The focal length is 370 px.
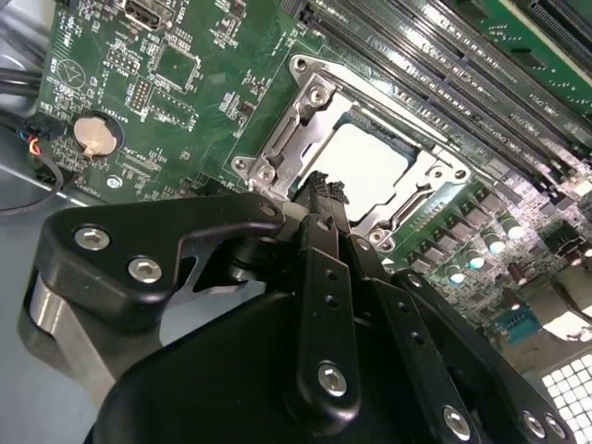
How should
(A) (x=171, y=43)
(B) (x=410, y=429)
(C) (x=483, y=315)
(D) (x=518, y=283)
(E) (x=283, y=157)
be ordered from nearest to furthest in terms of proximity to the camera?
(B) (x=410, y=429), (A) (x=171, y=43), (E) (x=283, y=157), (D) (x=518, y=283), (C) (x=483, y=315)

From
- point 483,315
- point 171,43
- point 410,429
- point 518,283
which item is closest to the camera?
point 410,429

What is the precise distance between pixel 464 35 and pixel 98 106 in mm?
163

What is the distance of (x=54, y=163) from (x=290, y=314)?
0.506ft

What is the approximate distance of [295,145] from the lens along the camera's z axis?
17.0cm

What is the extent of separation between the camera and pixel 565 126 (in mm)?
162

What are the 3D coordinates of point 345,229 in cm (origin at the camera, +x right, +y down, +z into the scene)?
(1.8, 0.3, 13.1)

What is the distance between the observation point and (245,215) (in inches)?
4.03

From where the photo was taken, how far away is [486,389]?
0.087 m

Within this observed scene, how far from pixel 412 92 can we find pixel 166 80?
0.354 ft

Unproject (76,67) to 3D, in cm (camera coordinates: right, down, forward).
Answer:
(-9.6, -6.8, 16.1)

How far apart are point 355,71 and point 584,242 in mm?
153

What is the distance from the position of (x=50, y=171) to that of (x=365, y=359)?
0.597ft

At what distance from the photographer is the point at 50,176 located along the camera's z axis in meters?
0.184

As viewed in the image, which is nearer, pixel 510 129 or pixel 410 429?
pixel 410 429

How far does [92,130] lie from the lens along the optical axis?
0.563 ft

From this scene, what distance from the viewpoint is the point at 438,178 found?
6.96 inches

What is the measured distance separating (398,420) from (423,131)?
0.133 meters

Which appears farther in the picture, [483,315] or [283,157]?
[483,315]

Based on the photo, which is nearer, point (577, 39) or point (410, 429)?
point (410, 429)

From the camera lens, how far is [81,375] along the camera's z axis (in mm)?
67

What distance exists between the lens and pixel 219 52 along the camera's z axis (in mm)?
154

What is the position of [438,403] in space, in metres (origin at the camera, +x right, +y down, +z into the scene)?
(0.027, 0.034, 0.067)
